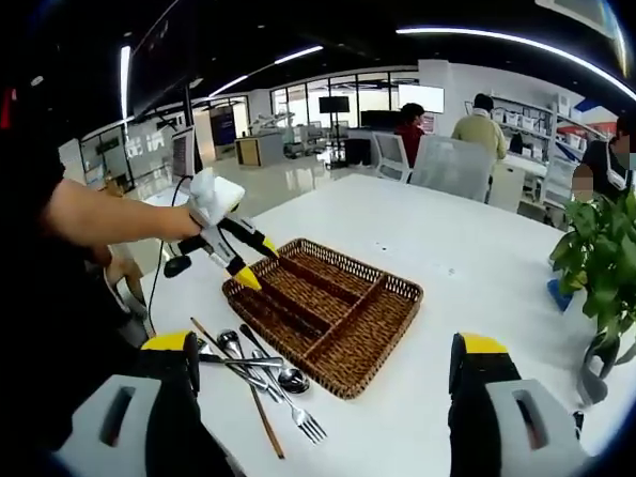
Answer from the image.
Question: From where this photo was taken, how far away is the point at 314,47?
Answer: 3387 millimeters

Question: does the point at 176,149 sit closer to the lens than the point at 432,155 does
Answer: yes

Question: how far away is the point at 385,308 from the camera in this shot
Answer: 431 millimeters

